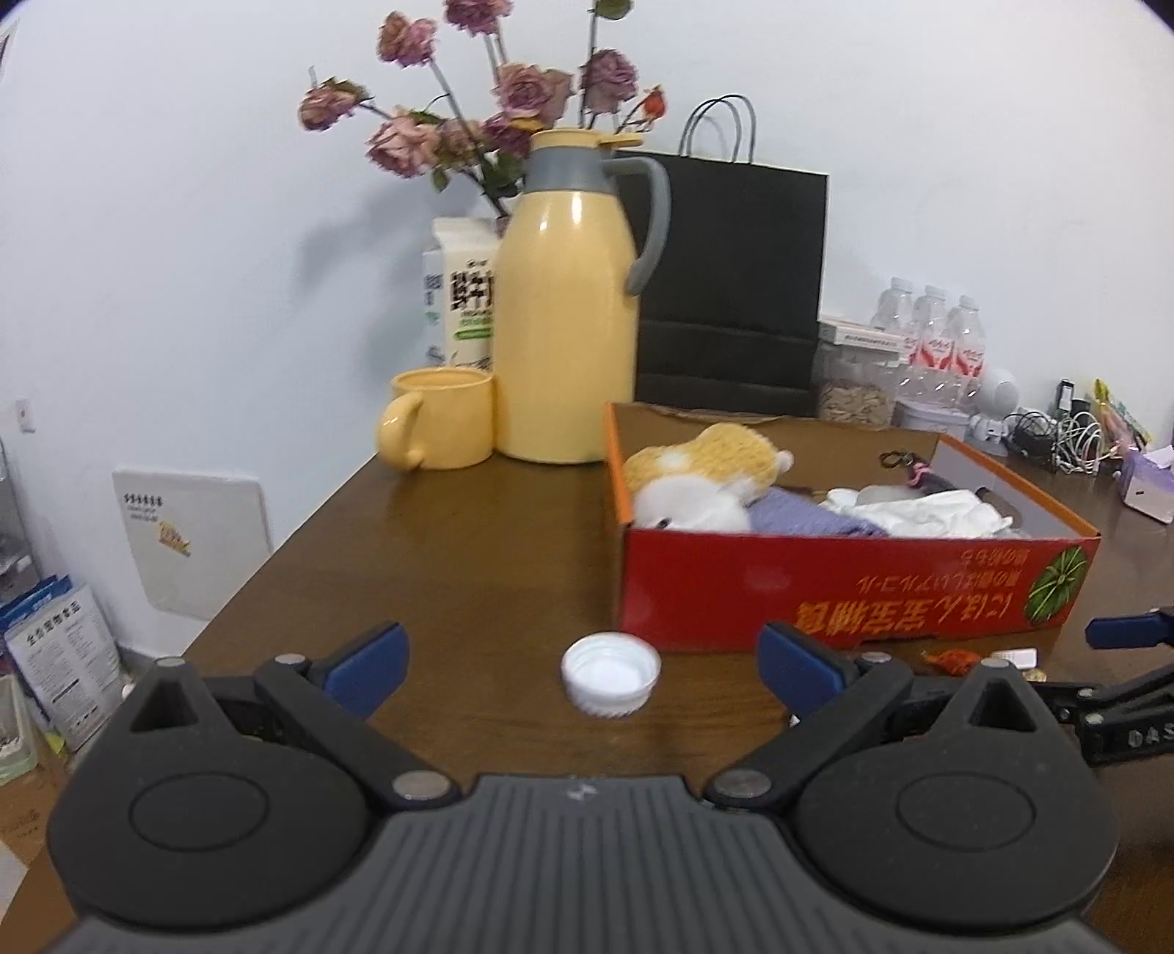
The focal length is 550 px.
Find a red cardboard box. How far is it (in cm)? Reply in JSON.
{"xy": [690, 591], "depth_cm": 24.4}
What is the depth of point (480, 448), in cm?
49.5
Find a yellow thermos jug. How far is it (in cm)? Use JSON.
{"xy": [569, 273], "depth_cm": 44.5}
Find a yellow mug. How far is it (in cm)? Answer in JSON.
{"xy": [438, 422], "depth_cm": 46.5}
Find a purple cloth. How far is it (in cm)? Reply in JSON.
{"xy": [776, 514], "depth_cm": 31.8}
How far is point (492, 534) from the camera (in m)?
0.375
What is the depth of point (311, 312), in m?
0.713
